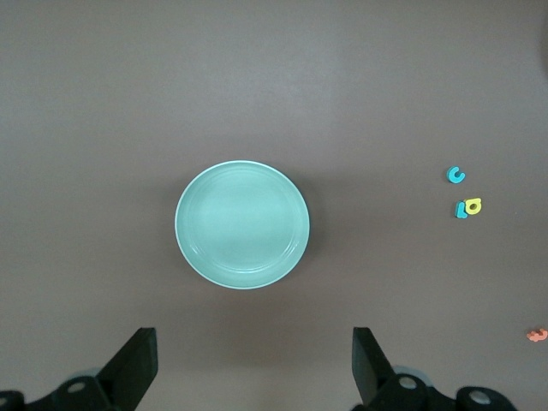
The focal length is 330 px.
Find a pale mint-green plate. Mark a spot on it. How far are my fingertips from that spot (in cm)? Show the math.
Where the fingertips would meet: pixel (255, 334), depth ≈ 16.4 cm
Pale mint-green plate: pixel (242, 222), depth ≈ 50.9 cm
Forward = object depth - fingertip depth = 50.9 - 16.4 = 34.5 cm
Right of the fingertips ≈ -4.1 cm
Down from the fingertips ≈ -4.2 cm
Straight-line distance = √(forward² + right² + down²) = √(34.5² + (-4.1)² + (-4.2)²) = 35.0 cm
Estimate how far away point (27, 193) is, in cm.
49.4
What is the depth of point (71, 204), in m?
0.499
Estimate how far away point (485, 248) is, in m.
0.533
